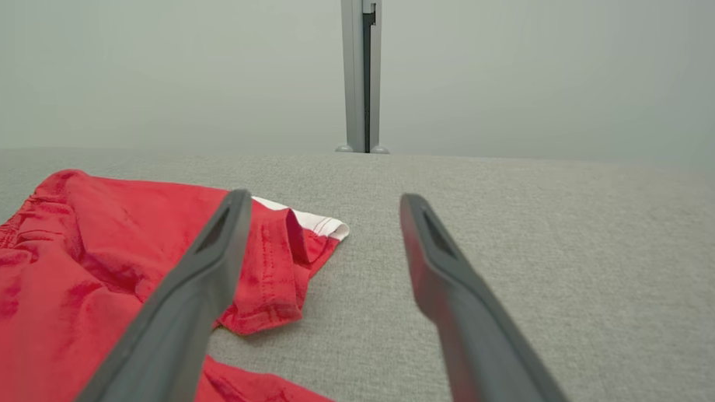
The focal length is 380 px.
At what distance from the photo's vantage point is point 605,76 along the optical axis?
61.4 centimetres

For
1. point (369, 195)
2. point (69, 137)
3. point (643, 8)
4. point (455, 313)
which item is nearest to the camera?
point (455, 313)

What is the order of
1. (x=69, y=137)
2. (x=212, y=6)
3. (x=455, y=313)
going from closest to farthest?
(x=455, y=313)
(x=212, y=6)
(x=69, y=137)

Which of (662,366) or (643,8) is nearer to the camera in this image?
(662,366)

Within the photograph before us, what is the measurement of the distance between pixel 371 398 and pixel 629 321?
15.8 centimetres

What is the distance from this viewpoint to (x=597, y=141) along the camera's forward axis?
67.1 centimetres

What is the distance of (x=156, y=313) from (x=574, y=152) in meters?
0.76

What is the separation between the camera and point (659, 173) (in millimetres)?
396

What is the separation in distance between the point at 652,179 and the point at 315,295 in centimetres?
35.6

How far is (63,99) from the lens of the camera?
78.2 centimetres

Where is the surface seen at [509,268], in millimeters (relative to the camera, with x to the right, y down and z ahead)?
(103, 46, 268)

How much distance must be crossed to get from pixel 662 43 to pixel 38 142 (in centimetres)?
127.8

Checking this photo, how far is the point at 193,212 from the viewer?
29.1cm

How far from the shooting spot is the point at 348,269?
0.869 feet

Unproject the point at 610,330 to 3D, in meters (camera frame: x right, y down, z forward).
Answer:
(0.144, 0.074, 0.226)

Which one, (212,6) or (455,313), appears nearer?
(455,313)

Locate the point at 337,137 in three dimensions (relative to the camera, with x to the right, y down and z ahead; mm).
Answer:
(-39, -126, 739)

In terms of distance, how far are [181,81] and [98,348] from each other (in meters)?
0.65

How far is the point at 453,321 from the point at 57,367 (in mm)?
208

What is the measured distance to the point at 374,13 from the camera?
2.018 feet

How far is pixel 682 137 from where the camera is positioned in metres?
0.65

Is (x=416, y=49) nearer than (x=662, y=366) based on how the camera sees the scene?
No

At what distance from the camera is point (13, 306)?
0.714 feet
